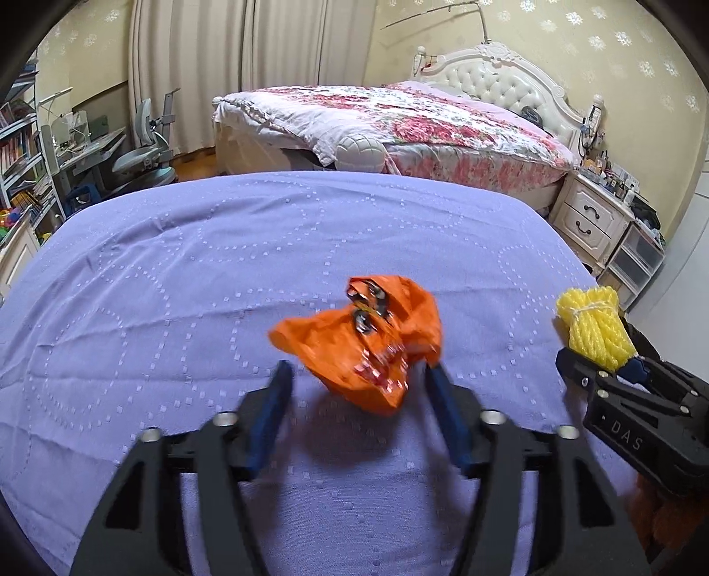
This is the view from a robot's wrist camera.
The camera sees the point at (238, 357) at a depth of 13.6 cm.
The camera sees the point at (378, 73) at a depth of 240.3 cm.
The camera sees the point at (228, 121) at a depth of 111.3 cm.
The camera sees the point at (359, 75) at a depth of 234.9 cm.
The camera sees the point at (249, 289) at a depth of 17.0 cm.
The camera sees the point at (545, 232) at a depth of 27.5 cm.
